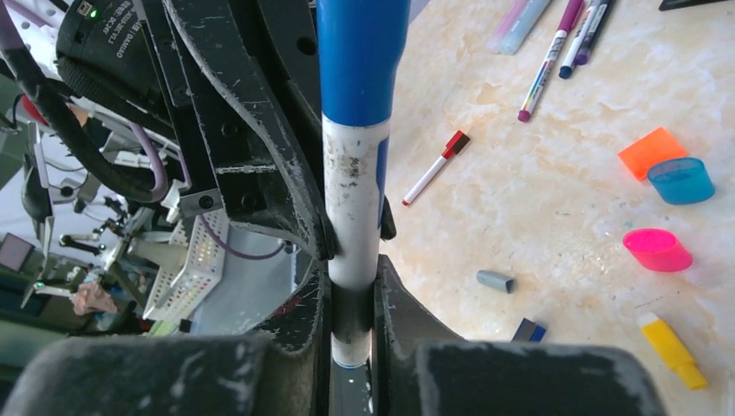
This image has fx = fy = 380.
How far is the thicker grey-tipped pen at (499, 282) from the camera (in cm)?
30.4
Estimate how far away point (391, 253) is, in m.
0.43
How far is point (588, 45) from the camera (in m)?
0.34
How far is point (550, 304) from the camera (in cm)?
26.8
